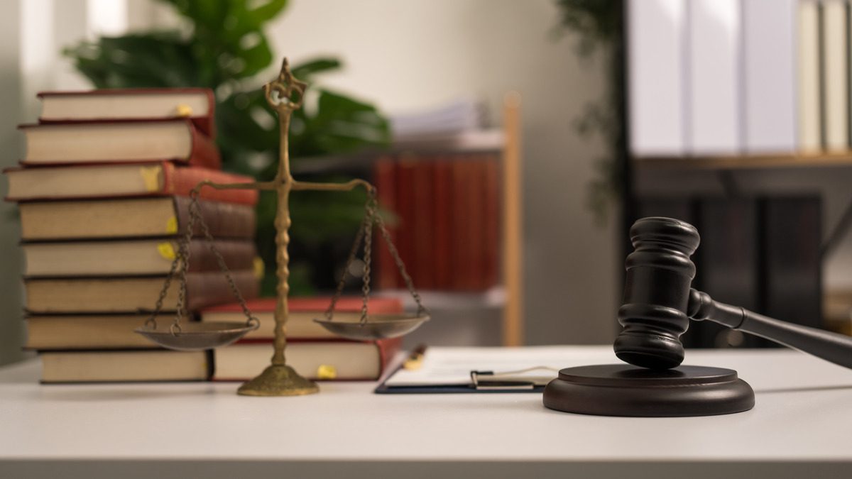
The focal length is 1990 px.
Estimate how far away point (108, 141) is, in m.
1.331
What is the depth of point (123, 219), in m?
1.317
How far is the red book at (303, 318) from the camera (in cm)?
130.2
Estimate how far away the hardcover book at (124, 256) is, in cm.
132.0
